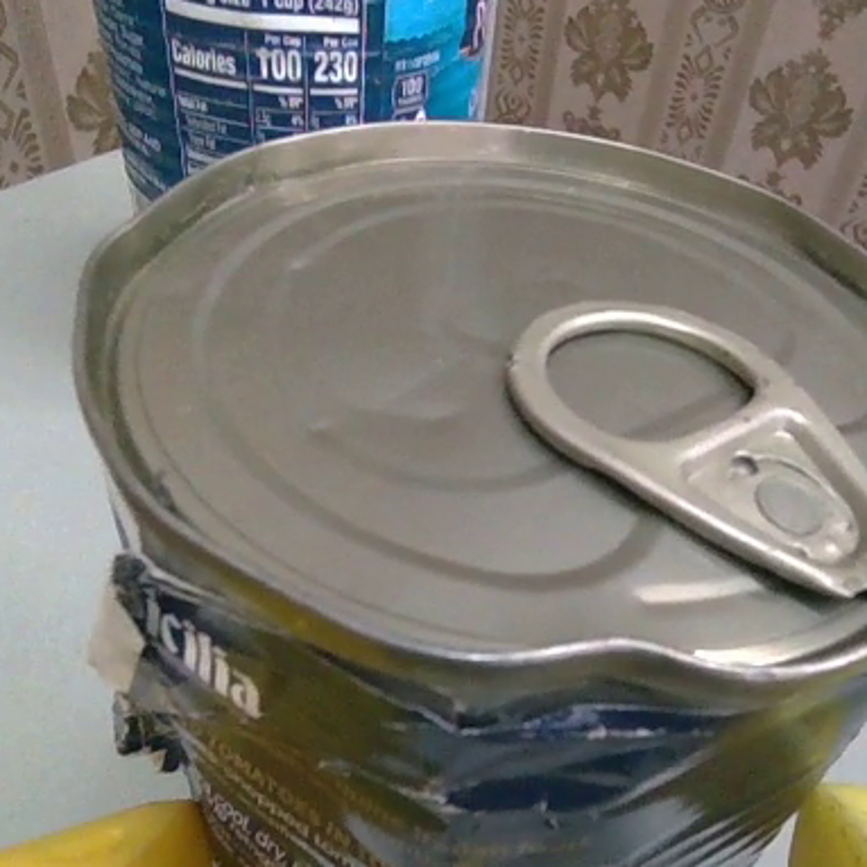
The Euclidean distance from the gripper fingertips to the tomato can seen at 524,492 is 4.7 centimeters.
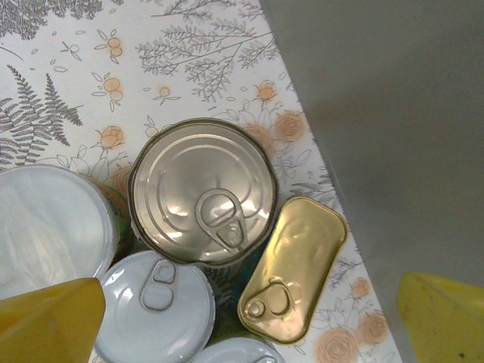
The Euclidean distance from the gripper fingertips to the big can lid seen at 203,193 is 6.4 centimeters.
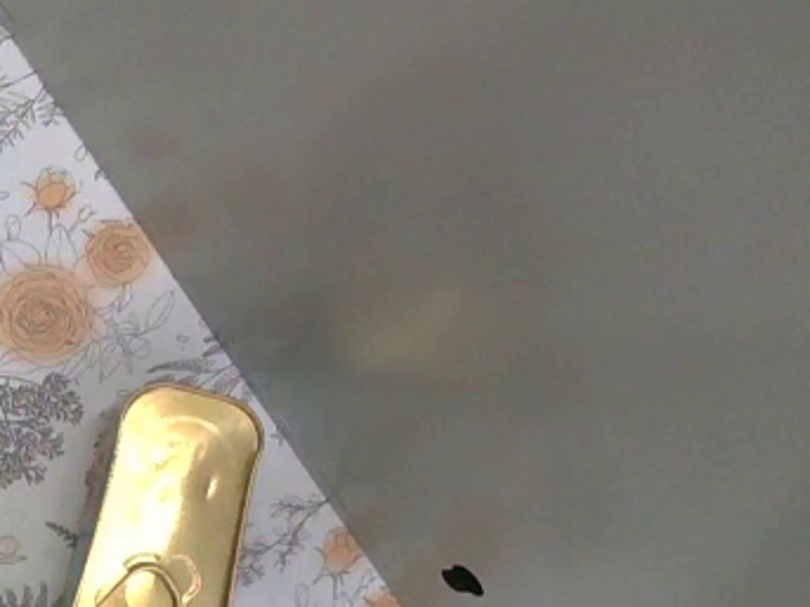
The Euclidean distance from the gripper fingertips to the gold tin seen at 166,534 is 25.3 centimeters.
